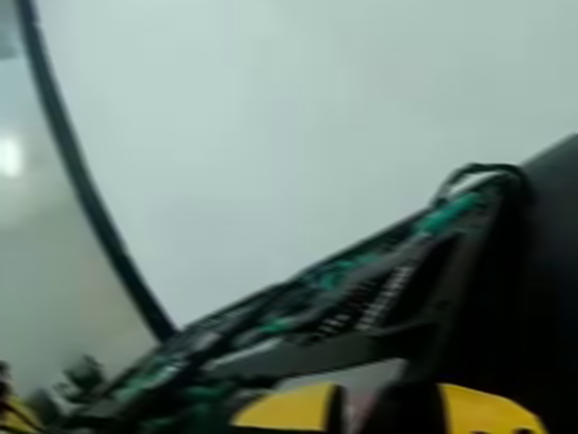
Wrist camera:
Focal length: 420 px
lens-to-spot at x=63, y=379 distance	915 millimeters
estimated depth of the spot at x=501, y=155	506 millimeters
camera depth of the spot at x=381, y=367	142 millimeters
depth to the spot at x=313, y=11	587 millimeters
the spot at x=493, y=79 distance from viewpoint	476 millimeters
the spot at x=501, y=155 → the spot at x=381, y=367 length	461 millimeters
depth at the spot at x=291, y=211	742 millimeters
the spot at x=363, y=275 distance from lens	291 millimeters
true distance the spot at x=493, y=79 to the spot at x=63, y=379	1126 millimeters
